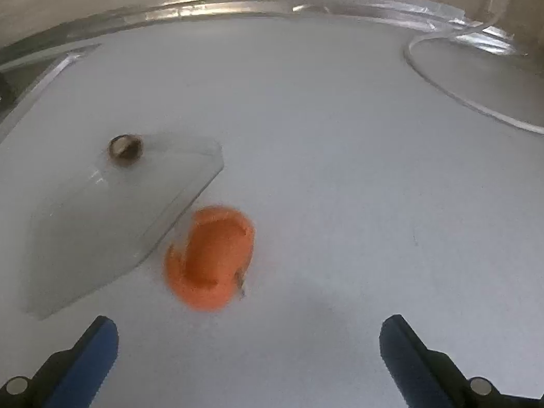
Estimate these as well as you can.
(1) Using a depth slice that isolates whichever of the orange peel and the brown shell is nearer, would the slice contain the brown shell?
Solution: No.
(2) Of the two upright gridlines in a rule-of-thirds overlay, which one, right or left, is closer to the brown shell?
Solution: Left.
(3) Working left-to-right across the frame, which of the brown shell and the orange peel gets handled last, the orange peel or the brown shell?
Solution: The orange peel.
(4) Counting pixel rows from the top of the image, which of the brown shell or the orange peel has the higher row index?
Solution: The orange peel.
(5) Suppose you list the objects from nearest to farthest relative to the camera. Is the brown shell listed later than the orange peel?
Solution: Yes.
